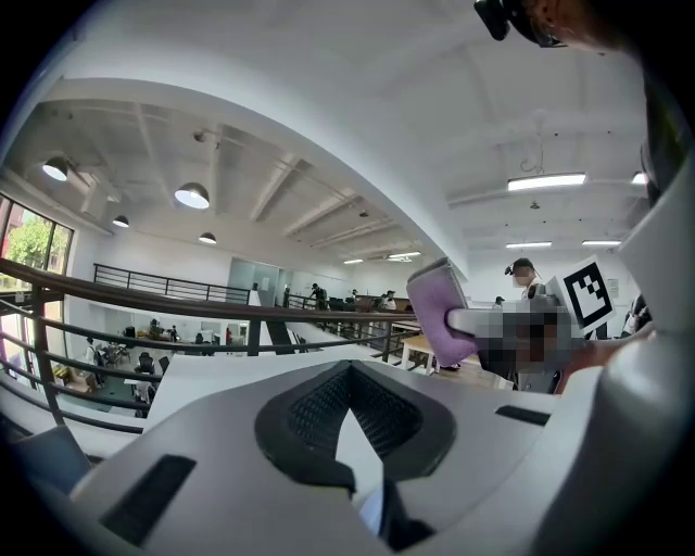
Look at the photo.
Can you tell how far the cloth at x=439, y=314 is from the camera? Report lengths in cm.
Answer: The cloth at x=439, y=314 sits about 18.8 centimetres away.
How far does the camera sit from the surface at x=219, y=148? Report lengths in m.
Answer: The surface at x=219, y=148 sits about 2.281 metres away.
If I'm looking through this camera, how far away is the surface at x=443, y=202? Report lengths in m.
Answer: That's 3.038 metres.
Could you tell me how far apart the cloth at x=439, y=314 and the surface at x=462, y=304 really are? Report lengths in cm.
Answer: Estimated: 3.0 centimetres.
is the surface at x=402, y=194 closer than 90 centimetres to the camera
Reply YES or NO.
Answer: NO
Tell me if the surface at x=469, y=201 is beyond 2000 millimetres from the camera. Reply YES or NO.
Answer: YES
